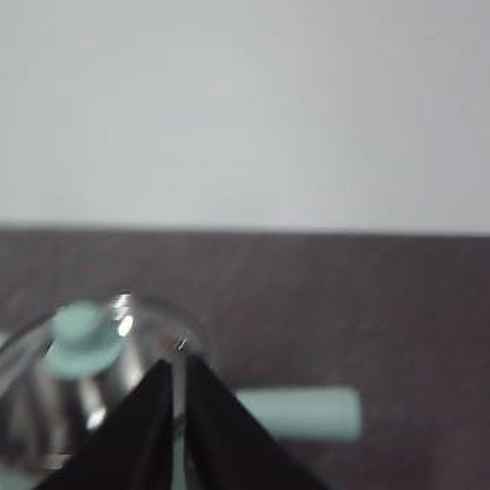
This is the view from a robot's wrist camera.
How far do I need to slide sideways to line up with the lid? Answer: Left 3.2 inches.
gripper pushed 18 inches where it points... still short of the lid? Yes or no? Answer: No.
